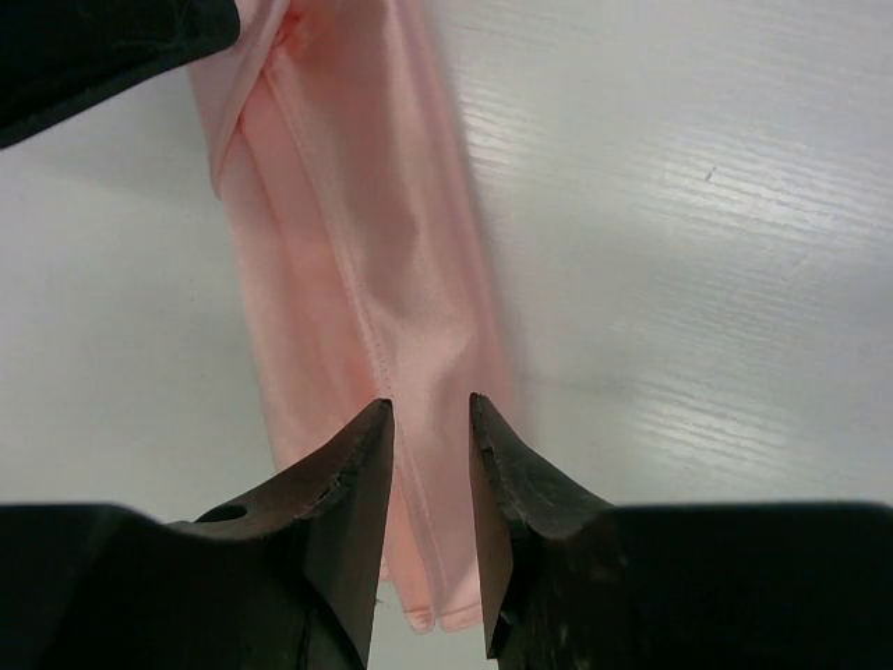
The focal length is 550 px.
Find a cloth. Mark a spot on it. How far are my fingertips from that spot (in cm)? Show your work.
Where the fingertips would meet: pixel (429, 410), depth ≈ 14.9 cm
Cloth: pixel (339, 166), depth ≈ 20.8 cm
Ahead = object depth − fingertip depth = 20.8 − 14.9 = 5.9 cm
Right of the fingertips ≈ -3.6 cm
Down from the fingertips ≈ -8.4 cm
Total distance = √(ahead² + right² + down²) = √(5.9² + (-3.6)² + (-8.4)²) = 10.9 cm
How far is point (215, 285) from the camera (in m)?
0.23
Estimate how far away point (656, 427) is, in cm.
21.0
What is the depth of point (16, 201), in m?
0.24
